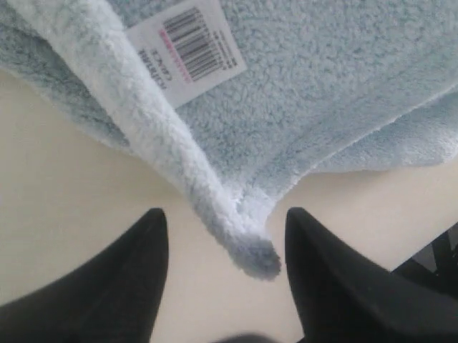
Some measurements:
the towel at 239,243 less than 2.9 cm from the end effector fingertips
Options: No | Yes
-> Yes
